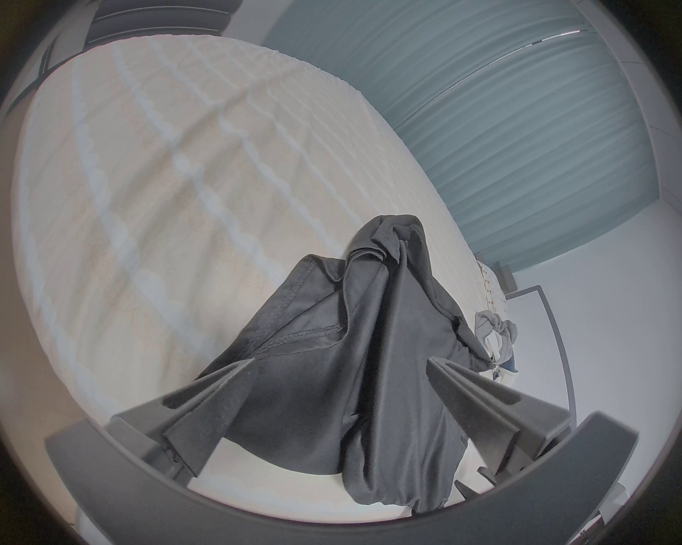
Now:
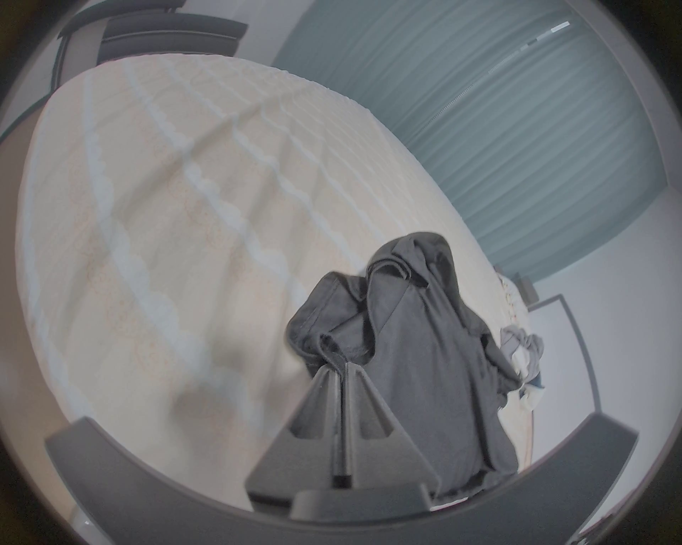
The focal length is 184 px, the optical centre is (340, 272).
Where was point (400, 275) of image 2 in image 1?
[376, 259]
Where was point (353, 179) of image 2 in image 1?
[334, 165]
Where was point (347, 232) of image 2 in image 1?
[324, 218]
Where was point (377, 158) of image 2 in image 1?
[361, 143]
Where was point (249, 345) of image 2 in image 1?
[232, 317]
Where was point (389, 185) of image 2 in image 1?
[371, 171]
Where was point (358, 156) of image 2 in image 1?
[342, 142]
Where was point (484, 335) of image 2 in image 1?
[456, 317]
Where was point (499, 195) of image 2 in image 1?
[486, 185]
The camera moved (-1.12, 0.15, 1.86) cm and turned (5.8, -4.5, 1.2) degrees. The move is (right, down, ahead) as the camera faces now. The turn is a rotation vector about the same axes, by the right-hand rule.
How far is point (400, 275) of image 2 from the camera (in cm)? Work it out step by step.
In image 1: (376, 259)
Lens distortion: small
Corrected for the turn = (376, 259) rotated by (-5.8, 4.5, -1.2) degrees = (391, 277)
Parallax in x = 391 - 400 = -9 px, too small to triangulate
Depth by eye ≈ 20.1 cm
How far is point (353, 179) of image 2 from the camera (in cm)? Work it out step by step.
In image 1: (334, 165)
Lens distortion: too large to triangulate
Depth by eye ≈ 27.0 cm
